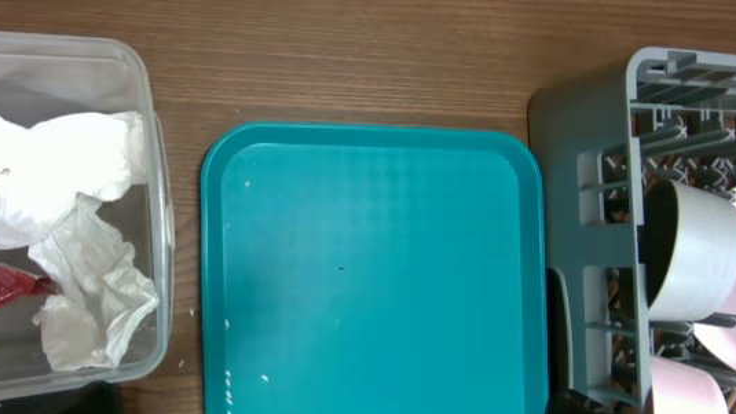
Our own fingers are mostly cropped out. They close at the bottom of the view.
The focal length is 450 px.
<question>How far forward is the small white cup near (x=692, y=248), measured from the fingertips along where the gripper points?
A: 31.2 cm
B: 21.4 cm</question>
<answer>B</answer>
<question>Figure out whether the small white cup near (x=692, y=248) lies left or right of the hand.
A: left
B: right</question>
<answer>B</answer>
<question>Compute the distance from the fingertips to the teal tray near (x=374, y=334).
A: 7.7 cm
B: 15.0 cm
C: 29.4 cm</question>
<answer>C</answer>
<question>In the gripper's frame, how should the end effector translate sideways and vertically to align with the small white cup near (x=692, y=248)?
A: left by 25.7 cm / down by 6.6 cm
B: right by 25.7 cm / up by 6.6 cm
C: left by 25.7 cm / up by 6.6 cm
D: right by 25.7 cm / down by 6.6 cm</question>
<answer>D</answer>
